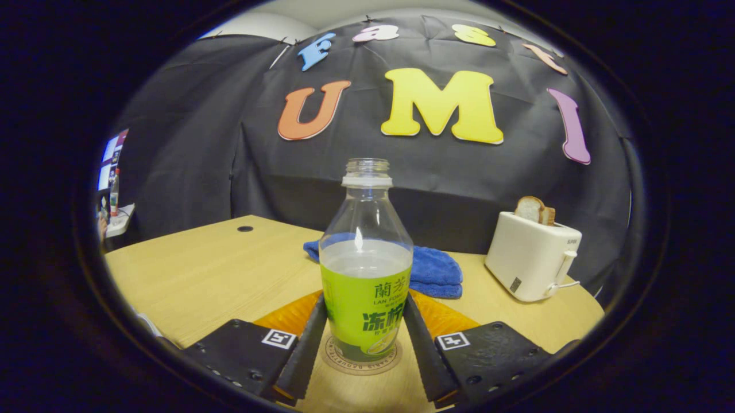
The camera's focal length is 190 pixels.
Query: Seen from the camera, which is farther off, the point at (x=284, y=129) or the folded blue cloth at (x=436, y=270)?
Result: the point at (x=284, y=129)
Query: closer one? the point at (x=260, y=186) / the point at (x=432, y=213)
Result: the point at (x=432, y=213)
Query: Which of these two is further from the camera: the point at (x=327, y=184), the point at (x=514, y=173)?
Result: the point at (x=327, y=184)
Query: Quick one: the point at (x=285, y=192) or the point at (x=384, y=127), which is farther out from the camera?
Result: the point at (x=285, y=192)
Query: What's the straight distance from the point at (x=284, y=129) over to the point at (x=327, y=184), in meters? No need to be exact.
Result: 0.38 metres
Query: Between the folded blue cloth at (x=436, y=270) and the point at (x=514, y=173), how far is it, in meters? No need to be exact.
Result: 0.36 metres
